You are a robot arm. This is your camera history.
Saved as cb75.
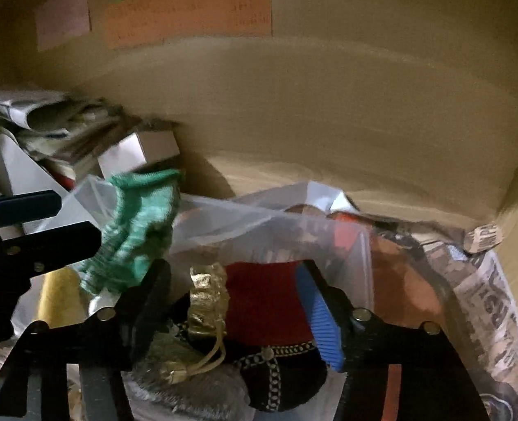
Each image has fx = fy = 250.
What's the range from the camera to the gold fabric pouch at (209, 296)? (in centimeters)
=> Around 14 cm.
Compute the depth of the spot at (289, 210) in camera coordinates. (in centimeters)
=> Around 29 cm.
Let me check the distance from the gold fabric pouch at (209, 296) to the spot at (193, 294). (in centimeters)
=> Around 1 cm.
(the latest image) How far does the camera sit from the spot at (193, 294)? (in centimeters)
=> Around 15 cm.
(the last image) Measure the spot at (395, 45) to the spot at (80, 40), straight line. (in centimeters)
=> Around 38 cm.
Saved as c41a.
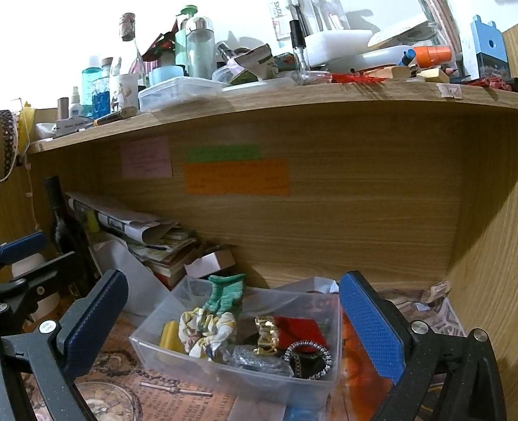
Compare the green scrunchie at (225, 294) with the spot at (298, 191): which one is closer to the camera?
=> The green scrunchie at (225, 294).
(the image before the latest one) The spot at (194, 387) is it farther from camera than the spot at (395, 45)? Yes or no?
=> No.
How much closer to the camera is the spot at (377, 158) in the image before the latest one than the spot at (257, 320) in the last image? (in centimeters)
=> 9 cm.
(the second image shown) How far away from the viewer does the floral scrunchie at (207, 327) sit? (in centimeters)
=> Around 30 cm.
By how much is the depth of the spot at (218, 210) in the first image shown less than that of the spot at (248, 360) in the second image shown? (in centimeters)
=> 4 cm.
